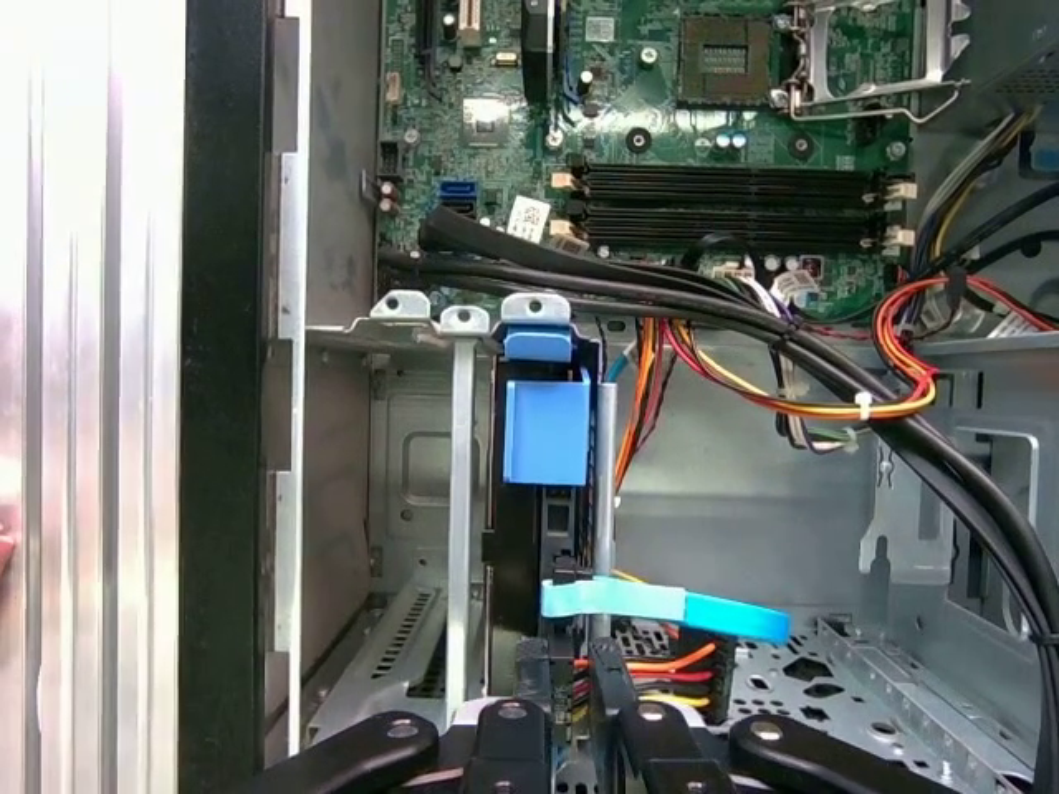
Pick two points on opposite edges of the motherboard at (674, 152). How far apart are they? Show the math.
True size ≈ 24.5 cm
Endpoints: (381, 139), (910, 163)
Apparent size = √((910 − 381)² + (163 − 139)²) = 530 px
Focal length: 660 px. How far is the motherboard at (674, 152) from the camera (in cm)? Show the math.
Distance = focal length × true size ÷ apparent size = 660 × 24.5 ÷ 530 = 30.5 cm
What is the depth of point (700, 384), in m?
0.324
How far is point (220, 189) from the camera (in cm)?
14.9
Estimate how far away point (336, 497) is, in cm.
26.3
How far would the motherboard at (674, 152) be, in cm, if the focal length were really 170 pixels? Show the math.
Distance = focal length × true size ÷ apparent size = 170 × 24.5 ÷ 530 = 7.9 cm
